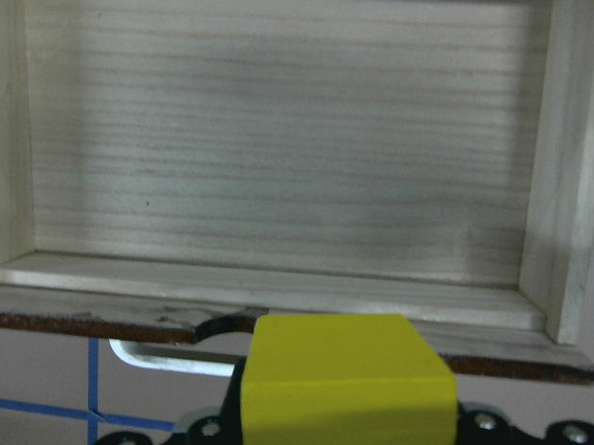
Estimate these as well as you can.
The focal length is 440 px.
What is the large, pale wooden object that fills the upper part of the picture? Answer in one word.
Drawer
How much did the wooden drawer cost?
I can't tell its price from the photo.
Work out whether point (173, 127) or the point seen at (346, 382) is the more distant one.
Point (173, 127) lies farther out.
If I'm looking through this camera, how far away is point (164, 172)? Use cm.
Looks like 25.2 centimetres.
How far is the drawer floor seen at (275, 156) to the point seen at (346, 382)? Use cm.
About 16.0 centimetres.
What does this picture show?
It shows an empty, pale wooden drawer seen from above, with a yellow part of what looks like a gripper in front of it and blue lines on the surface below.
